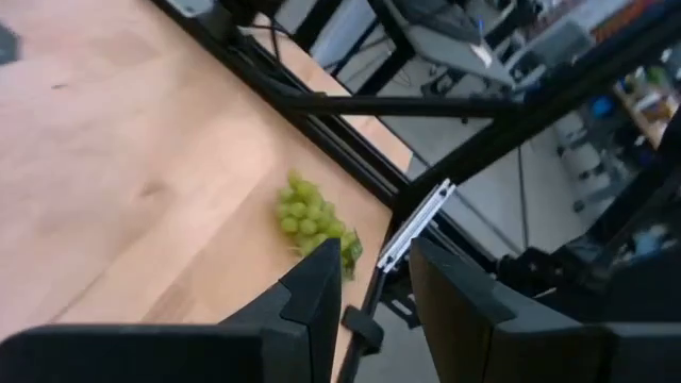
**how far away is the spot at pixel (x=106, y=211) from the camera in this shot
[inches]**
Roughly 11.7 in.

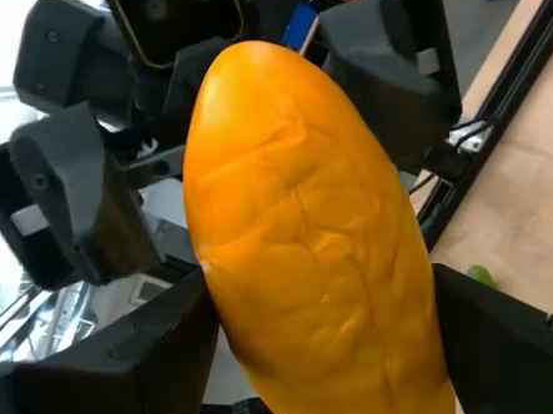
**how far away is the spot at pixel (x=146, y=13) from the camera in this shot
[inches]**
Roughly 6.2 in.

